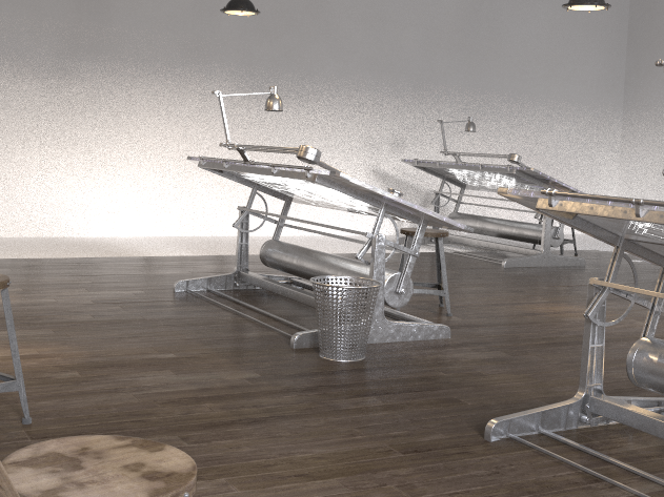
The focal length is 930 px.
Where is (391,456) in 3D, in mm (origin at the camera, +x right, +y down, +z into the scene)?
(200, 700, 3218)

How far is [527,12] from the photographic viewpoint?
11.7 m

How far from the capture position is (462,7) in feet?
36.6

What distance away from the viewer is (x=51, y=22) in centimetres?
878

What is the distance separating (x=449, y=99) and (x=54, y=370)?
26.3 ft

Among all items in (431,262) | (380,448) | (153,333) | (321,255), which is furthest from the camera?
(431,262)

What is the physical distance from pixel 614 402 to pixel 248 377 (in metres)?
1.52

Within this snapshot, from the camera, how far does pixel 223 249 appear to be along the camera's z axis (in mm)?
8784

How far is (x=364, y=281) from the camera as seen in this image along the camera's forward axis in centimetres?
526

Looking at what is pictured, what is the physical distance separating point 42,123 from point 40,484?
7.99m

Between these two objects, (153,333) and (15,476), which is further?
(153,333)

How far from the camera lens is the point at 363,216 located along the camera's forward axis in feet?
35.5

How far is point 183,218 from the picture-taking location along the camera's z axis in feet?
31.9

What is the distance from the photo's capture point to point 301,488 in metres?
2.88

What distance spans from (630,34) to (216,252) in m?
7.05

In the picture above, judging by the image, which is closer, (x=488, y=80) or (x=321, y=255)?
(x=321, y=255)

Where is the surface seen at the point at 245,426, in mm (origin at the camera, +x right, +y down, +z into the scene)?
(-317, 648, 3446)

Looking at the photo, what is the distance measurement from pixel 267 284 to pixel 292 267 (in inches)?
7.6

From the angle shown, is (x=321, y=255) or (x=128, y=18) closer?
(x=321, y=255)

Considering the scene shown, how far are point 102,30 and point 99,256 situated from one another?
8.44ft

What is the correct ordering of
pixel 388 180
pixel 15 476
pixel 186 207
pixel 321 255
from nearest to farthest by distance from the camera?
pixel 15 476 < pixel 321 255 < pixel 186 207 < pixel 388 180

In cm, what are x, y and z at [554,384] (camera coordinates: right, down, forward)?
(101, 61, 436)

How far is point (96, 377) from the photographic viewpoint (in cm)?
398
